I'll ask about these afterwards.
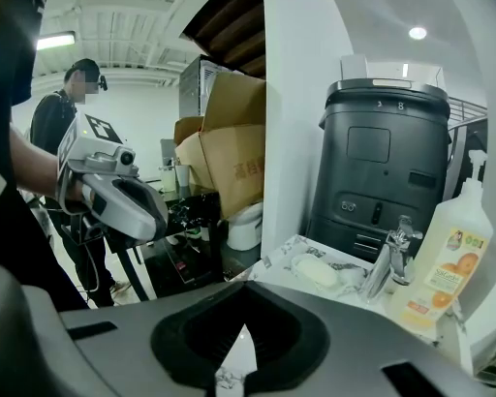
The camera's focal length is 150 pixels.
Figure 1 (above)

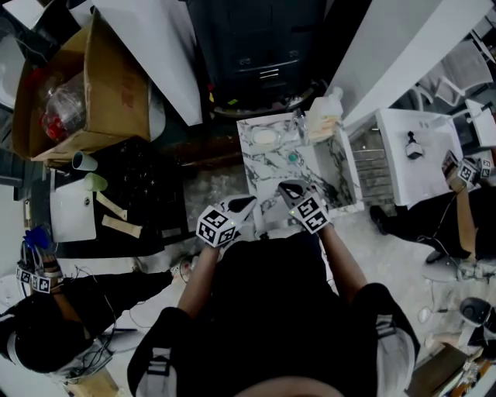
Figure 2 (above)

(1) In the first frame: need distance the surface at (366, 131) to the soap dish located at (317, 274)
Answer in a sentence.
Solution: I'd say 51.7 cm.
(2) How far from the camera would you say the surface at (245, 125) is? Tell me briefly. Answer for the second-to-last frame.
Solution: 77.6 cm, roughly.
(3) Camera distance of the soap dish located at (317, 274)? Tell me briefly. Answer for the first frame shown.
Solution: 29.0 cm or so.
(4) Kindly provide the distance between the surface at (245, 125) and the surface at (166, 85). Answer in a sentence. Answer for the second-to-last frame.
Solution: It comes to 278.4 cm.
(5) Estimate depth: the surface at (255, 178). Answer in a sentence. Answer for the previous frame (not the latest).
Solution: It's roughly 86.1 cm from the lens.
